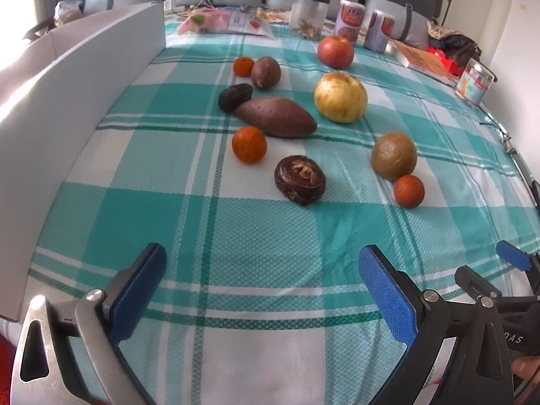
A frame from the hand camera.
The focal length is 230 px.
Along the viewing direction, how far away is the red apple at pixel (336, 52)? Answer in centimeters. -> 34.5 cm
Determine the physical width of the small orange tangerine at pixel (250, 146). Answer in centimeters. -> 3.1 cm
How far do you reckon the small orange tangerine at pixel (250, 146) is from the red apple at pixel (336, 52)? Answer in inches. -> 11.0 in
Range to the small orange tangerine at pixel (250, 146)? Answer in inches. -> 7.6 in
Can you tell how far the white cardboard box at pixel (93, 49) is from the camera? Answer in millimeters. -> 176 mm
